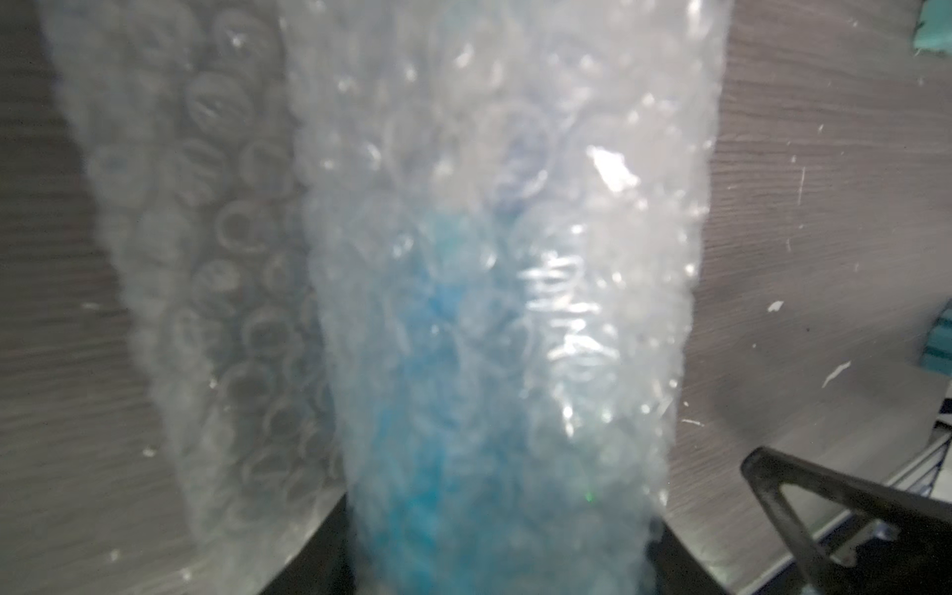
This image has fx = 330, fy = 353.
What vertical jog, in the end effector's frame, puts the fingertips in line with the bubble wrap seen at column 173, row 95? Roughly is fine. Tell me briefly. It's 0.09 m up in the gripper's frame.
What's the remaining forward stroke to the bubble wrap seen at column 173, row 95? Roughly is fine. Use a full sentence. The bubble wrap seen at column 173, row 95 lies ahead of the gripper tips, along the gripper axis, by 0.01 m.
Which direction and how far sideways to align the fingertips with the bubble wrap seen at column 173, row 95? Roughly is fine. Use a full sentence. The off-center distance of the bubble wrap seen at column 173, row 95 from the gripper centerline is 0.06 m left.
